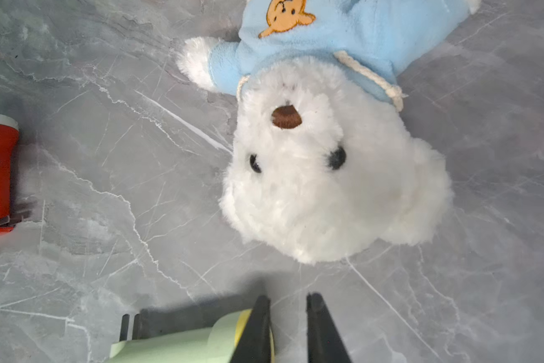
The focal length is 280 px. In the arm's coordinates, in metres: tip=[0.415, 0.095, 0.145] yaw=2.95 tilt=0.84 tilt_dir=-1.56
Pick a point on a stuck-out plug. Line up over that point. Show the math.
Stuck-out plug: pixel (15, 217)
Where the gripper would land: (318, 283)
Gap right in the image ≈ -0.313 m
Gap up in the image ≈ 0.051 m
Image right, in the arm's axes = (cos(yaw), sin(yaw)) = (cos(2.95), sin(2.95)) = (-0.982, 0.190)
Image up, in the arm's axes = (-sin(yaw), cos(yaw)) = (-0.190, -0.982)
Move = gap right × image right + gap up × image up = -0.313 × (-0.982, 0.190) + 0.051 × (-0.190, -0.982) = (0.298, -0.110) m
Goal = tip + move = (0.415, 0.095) + (0.298, -0.110) = (0.713, -0.015) m
Distance to move = √(0.298² + (-0.110)²) = 0.318 m
Lined up already (within 0.02 m)? 0.318 ≥ 0.02, so no
